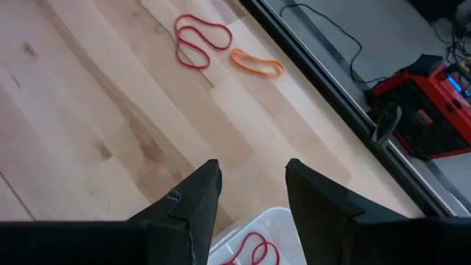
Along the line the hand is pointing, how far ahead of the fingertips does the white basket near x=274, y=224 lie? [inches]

4.8 inches

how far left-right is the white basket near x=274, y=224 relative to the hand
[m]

right by 0.036 meters

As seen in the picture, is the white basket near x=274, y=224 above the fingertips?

no

